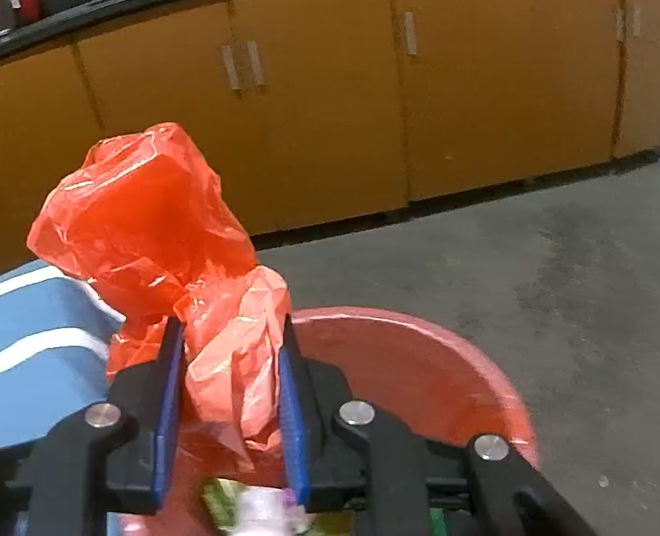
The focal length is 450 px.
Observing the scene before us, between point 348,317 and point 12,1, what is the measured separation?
161.5 centimetres

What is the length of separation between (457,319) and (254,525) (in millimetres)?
774

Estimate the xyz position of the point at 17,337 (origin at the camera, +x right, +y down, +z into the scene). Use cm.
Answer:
(-30.9, 8.0, 37.1)

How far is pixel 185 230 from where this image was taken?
0.116 metres

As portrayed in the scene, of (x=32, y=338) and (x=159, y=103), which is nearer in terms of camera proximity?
(x=32, y=338)

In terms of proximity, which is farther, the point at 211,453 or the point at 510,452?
the point at 211,453

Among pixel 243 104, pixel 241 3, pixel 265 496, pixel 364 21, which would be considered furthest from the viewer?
pixel 243 104

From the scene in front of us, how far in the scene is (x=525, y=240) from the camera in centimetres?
118.0

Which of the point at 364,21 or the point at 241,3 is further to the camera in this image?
the point at 364,21

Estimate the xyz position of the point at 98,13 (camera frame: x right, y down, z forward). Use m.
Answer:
(-0.491, -0.563, 0.775)

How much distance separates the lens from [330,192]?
3.906 ft

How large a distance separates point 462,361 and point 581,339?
73.8 cm

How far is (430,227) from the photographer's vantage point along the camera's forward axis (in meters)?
1.276

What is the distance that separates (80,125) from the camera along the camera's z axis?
0.932 m

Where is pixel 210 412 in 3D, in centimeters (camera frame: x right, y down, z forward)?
(-2.8, 3.6, 10.2)

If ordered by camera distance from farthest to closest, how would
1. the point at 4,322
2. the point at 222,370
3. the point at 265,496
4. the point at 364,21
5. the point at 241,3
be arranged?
the point at 364,21 > the point at 241,3 > the point at 4,322 > the point at 265,496 > the point at 222,370

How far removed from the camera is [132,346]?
0.379ft

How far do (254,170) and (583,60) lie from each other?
101.6 centimetres

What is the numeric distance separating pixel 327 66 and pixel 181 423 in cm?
100.8

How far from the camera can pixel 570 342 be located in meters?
0.894

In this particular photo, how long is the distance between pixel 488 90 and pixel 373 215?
19.84 inches

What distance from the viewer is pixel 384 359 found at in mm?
389

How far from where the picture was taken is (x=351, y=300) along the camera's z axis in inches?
43.43
